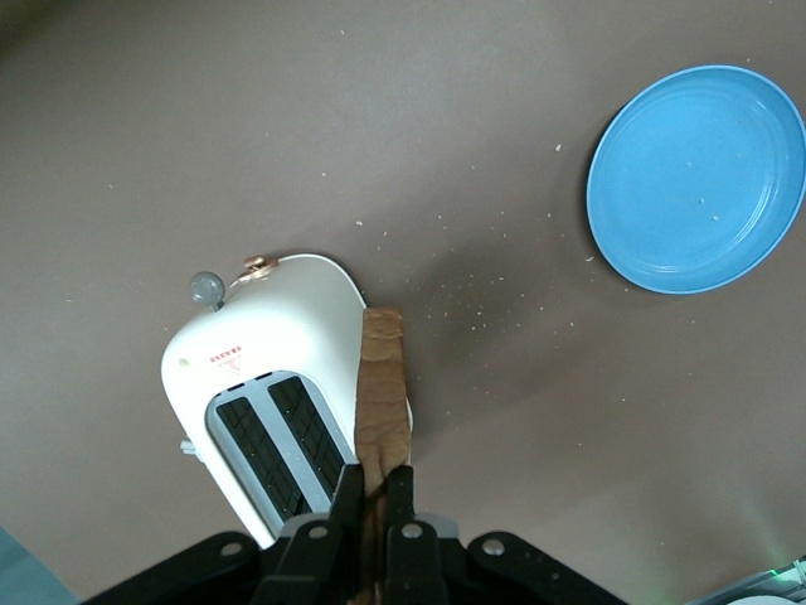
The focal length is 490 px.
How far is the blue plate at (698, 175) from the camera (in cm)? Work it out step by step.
Actual size ≈ 19.9 cm
Edge pixels: (696, 68), (696, 291)
Apparent size = 291 - 68 = 223 px
Distance from the camera = focal length · actual size / apparent size = 490 · 19.9 / 223 = 43.7 cm
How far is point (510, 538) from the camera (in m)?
0.11
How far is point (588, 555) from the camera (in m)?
0.58
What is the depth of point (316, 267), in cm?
42.9
